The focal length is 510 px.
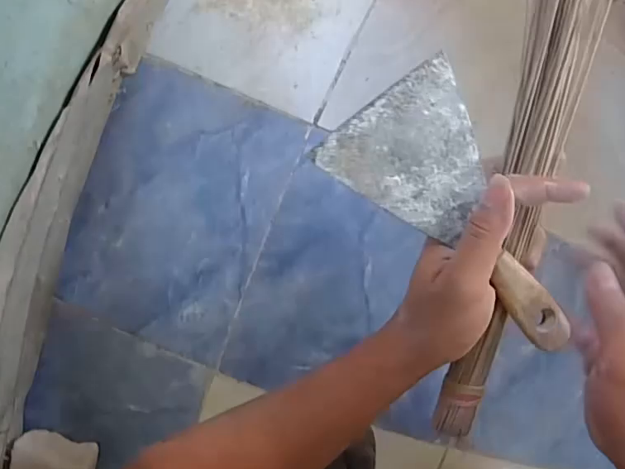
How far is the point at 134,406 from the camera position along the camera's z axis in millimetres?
552

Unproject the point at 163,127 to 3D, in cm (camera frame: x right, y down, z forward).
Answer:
(-17.3, -11.9, 55.5)

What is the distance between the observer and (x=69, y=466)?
1.548ft

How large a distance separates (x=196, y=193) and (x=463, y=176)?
353mm

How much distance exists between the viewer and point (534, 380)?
22.98 inches

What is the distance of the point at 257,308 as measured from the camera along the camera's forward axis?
567mm

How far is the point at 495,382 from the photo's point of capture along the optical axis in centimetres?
58.7

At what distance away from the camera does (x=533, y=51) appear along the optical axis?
0.289 m

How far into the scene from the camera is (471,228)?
275 millimetres

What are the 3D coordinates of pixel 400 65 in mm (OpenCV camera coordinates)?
(100, -200, 571)

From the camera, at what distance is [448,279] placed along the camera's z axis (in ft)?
0.904

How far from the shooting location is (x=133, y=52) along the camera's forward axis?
513mm

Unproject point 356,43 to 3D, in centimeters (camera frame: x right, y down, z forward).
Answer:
(4.6, -22.5, 57.1)
